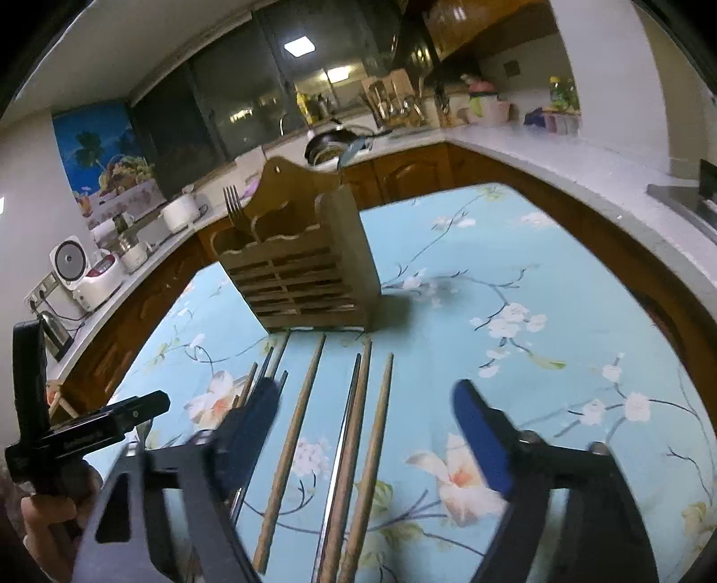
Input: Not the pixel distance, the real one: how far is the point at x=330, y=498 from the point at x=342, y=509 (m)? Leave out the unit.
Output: 0.013
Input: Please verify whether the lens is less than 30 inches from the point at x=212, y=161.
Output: nope
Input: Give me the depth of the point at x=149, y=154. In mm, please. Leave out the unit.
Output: 1547
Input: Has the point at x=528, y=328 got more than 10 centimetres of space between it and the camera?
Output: yep
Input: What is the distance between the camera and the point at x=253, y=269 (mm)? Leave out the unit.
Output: 264
